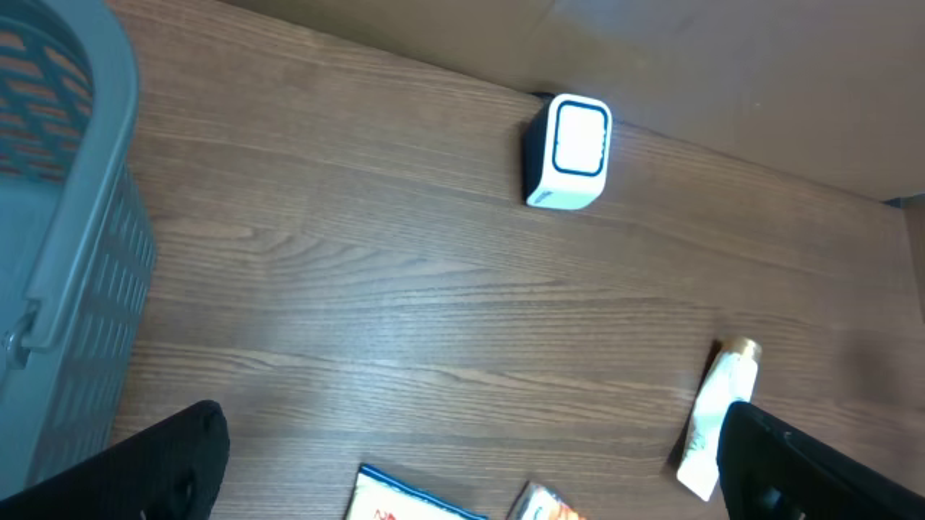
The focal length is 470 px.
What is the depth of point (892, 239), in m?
0.90
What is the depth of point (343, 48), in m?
0.56
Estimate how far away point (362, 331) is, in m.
0.50
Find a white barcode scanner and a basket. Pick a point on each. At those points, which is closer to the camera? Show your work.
White barcode scanner: at (567, 137), depth: about 55.4 cm
Basket: at (75, 224), depth: about 20.1 cm
Compare the depths: 20.1 < 55.4
Closer: basket
